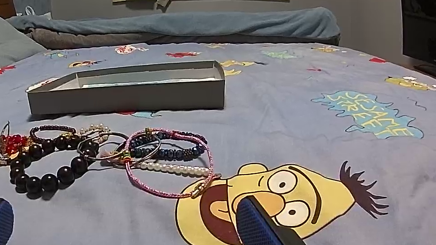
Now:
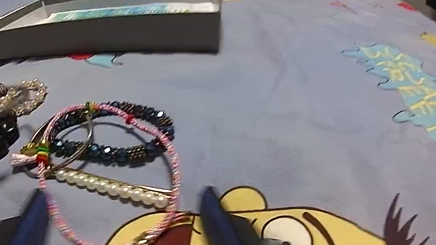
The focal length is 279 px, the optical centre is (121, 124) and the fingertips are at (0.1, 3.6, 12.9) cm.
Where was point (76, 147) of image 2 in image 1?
[149, 151]
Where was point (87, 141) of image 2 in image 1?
[157, 147]
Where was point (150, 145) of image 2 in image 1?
[195, 148]
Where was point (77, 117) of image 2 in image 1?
[143, 140]
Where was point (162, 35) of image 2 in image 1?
[183, 97]
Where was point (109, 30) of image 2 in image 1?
[139, 95]
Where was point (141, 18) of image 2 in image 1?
[164, 85]
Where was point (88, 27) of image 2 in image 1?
[124, 92]
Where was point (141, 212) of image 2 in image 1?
[196, 179]
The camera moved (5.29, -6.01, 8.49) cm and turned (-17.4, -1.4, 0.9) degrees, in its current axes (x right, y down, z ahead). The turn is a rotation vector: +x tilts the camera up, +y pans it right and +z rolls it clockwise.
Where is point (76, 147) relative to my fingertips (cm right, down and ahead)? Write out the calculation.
Match in image 1: (149, 151)
Lens distortion: small
Corrected for the turn = (149, 151) rotated by (17.4, 1.4, -0.9) degrees = (156, 65)
Disparity in y = 65 - 147 = -82 px
Pixels from centre = 65 - 124 = -59 px
Depth = (focal length × move down - pixels from centre × move ahead) / disparity = (279 × (-6.01) - (-59) × 8.49) / (-82) = (-1676.79 - (-500.91)) / (-82) = -1175.88 / (-82) = 14.3 cm
Right of the camera = (x - centre x) × depth / focal length = (76 - 121) × 14.3 / 279 = -2.3 cm
Down from the camera = (y - centre y) × depth / focal length = (147 - 124) × 14.3 / 279 = 1.2 cm
Offset = (right, down, depth) - fingertips = (-2.3, 1.2, 14.3) - (0.1, 3.6, 12.9) = (-2.4, -2.4, 1.4) cm
If I closed now, would that point be between the fingertips? no
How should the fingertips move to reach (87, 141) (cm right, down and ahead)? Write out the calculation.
Match in image 1: (157, 147)
Lens distortion: small
Corrected for the turn = (157, 147) rotated by (17.4, 1.4, -0.9) degrees = (165, 60)
Disparity in y = 60 - 141 = -81 px
Pixels from centre = 60 - 124 = -64 px
Depth = (focal length × move down - pixels from centre × move ahead) / disparity = (279 × (-6.01) - (-64) × 8.49) / (-81) = (-1676.79 - (-543.36)) / (-81) = -1133.43 / (-81) = 14.0 cm
Right of the camera = (x - centre x) × depth / focal length = (87 - 121) × 14.0 / 279 = -1.7 cm
Down from the camera = (y - centre y) × depth / focal length = (141 - 124) × 14.0 / 279 = 0.9 cm
Offset = (right, down, depth) - fingertips = (-1.7, 0.9, 14.0) - (0.1, 3.6, 12.9) = (-1.8, -2.7, 1.1) cm
If I closed now, would that point be between the fingertips? no
